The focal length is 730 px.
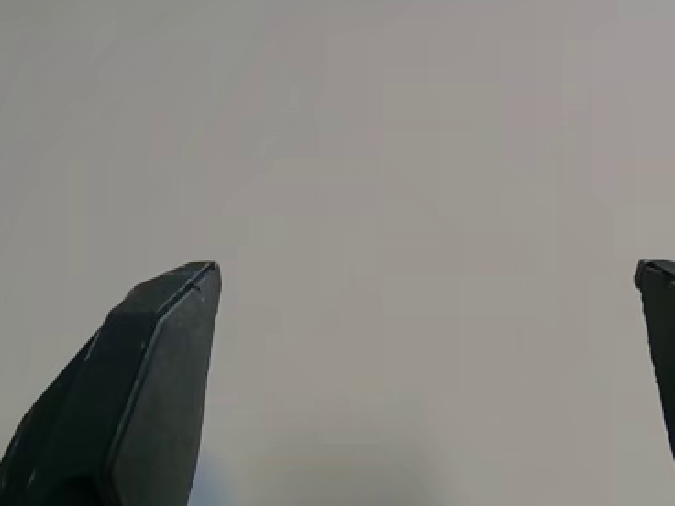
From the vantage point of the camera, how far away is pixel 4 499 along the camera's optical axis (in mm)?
76

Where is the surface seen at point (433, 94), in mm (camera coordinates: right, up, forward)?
(50, 82, 370)

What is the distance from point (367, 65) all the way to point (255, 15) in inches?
3.87

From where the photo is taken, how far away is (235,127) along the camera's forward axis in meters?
0.367

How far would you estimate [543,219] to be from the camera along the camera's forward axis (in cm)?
29.6

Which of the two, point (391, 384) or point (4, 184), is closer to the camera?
point (391, 384)

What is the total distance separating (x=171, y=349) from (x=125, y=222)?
0.761 ft

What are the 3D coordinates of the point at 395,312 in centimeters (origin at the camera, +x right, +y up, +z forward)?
(2.2, -2.2, 26.9)

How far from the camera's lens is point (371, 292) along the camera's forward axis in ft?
0.911

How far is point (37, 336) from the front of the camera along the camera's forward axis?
281 mm

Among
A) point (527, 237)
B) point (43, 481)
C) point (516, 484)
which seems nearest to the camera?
point (43, 481)

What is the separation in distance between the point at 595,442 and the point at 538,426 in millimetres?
18

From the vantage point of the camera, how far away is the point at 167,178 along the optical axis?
342mm

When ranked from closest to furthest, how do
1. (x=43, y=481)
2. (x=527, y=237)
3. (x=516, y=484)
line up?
1. (x=43, y=481)
2. (x=516, y=484)
3. (x=527, y=237)

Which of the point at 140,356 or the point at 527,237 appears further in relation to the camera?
the point at 527,237

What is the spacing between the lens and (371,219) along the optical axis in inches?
12.09

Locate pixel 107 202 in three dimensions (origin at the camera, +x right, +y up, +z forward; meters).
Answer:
(-0.105, 0.023, 0.335)

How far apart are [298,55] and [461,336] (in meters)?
0.220

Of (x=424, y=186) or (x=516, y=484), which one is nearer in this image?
(x=516, y=484)

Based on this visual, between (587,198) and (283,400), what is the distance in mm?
154

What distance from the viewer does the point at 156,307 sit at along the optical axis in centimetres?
10.4

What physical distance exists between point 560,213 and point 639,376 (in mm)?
83

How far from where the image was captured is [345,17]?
439 mm
